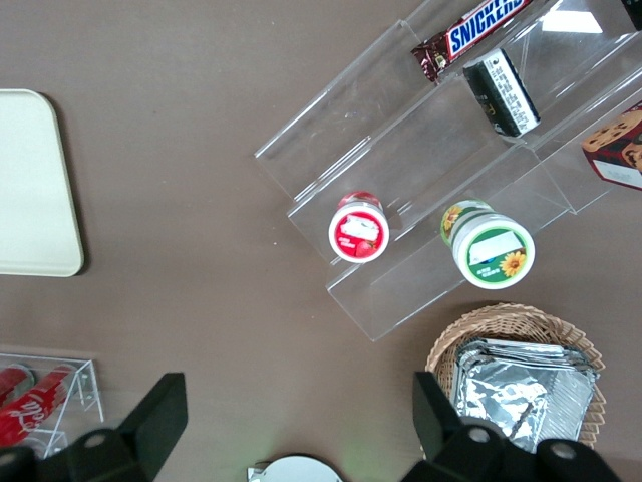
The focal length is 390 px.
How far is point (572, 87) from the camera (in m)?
0.44
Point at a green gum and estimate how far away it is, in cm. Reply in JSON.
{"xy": [492, 245], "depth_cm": 27.8}
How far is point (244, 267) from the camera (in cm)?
56.1
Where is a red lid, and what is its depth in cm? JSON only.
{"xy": [357, 227], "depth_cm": 35.0}
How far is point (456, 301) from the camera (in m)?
0.54
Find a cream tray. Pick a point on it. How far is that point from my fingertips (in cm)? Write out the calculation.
Where the fingertips would meet: at (301, 374), depth ~ 15.5 cm
Cream tray: at (29, 181), depth ~ 55.1 cm
Forward = object depth - fingertip depth = 55.1 - 15.5 = 39.6 cm
Right of the fingertips ~ -41.6 cm
Down from the fingertips ~ -14.0 cm
Straight-line distance = sqrt(forward**2 + right**2 + down**2) = sqrt(39.6**2 + (-41.6)**2 + (-14.0)**2) = 59.1 cm
